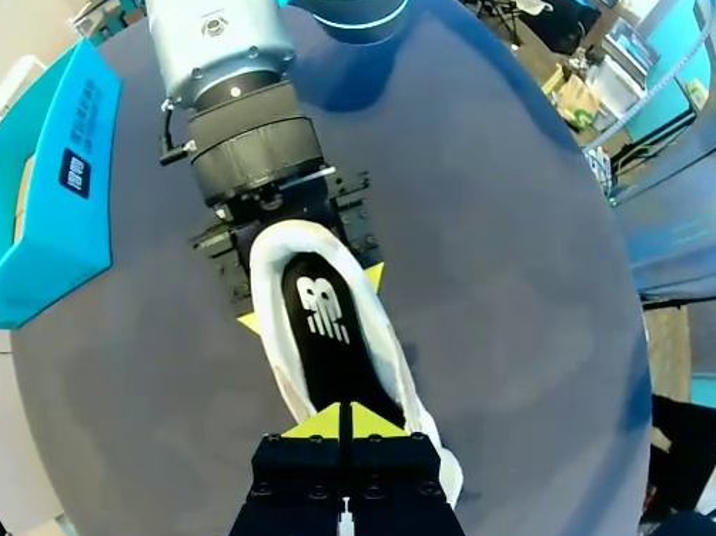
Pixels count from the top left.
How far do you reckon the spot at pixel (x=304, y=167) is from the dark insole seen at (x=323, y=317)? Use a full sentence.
The segment joining the spot at pixel (x=304, y=167) and the dark insole seen at (x=323, y=317) has a length of 0.133 m.

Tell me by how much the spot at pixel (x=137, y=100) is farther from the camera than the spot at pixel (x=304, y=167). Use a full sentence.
How much farther the spot at pixel (x=137, y=100) is than the spot at pixel (x=304, y=167) from the camera: 0.188 m.

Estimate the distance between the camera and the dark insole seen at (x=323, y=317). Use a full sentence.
The dark insole seen at (x=323, y=317) appears at a camera distance of 0.237 m.

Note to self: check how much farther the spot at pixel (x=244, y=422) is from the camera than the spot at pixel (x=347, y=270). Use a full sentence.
Measured from the camera, the spot at pixel (x=244, y=422) sits behind the spot at pixel (x=347, y=270) by 0.054 m.

